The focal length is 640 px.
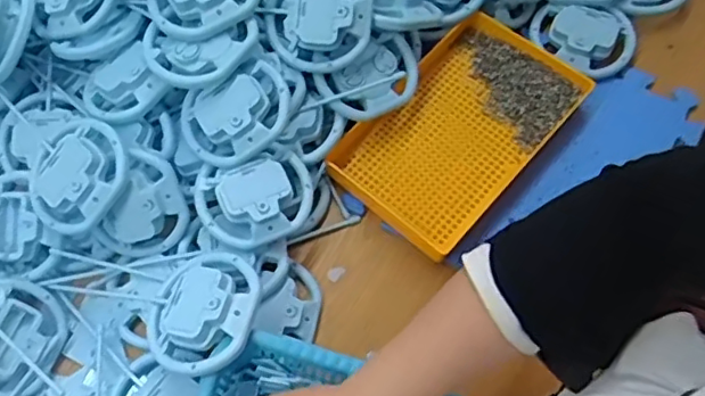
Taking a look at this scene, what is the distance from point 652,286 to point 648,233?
34 millimetres

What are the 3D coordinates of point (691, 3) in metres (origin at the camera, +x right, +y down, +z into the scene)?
(0.349, -0.203, 0.708)

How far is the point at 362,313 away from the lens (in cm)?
62.6

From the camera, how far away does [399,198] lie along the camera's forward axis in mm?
637

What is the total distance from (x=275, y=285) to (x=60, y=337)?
201 mm

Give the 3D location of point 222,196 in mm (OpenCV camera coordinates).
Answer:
(-117, -2, 567)

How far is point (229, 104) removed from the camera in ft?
1.842

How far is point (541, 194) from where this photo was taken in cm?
65.7

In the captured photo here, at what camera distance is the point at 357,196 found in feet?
2.113

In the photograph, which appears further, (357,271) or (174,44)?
(357,271)

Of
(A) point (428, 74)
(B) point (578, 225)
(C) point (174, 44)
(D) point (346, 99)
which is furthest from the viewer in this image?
(A) point (428, 74)

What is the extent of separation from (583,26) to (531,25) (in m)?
0.053

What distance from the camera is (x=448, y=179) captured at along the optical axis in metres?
0.650

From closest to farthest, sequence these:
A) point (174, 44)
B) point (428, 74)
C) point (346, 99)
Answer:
point (174, 44) < point (346, 99) < point (428, 74)

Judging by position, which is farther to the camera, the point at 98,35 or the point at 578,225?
the point at 98,35

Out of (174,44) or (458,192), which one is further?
(458,192)

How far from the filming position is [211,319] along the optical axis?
50.0 cm

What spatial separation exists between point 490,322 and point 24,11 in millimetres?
492

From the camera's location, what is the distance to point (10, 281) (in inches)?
22.15

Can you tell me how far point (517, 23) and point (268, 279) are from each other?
38.8 centimetres

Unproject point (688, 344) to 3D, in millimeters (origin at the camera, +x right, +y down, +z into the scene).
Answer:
(203, 88, 430)

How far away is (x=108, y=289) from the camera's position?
22.82 inches

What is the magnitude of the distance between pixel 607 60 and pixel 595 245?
320 millimetres
